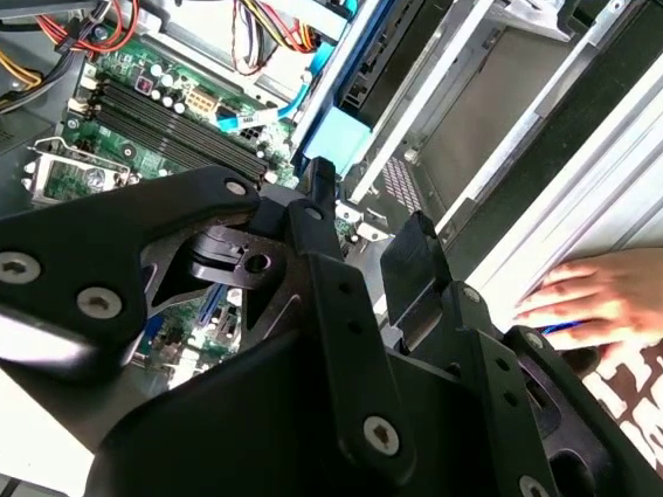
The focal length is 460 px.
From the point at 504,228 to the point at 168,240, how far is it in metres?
0.165

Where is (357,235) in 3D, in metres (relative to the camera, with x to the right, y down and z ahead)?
(0.021, -0.011, 0.385)

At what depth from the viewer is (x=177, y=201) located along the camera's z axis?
3.70 inches

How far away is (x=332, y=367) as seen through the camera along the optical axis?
2.84 inches

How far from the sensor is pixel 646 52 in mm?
172

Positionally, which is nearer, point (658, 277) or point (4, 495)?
point (658, 277)

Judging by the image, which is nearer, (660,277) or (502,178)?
(502,178)

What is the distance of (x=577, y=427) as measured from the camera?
0.100 metres

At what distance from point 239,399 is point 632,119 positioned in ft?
1.322

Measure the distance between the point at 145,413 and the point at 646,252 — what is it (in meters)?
0.460

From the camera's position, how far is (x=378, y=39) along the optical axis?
19.1 centimetres

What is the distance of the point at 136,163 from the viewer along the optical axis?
0.360 meters

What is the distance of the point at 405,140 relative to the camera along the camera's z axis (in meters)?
0.364

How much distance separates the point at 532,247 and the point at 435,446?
38.1 cm

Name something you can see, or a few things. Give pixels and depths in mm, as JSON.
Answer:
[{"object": "disk", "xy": [391, 50], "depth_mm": 192}]

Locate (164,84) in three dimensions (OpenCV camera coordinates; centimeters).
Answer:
(-12.0, -11.7, 32.7)

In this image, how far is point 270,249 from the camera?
0.361 feet

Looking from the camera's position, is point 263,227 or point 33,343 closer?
point 33,343
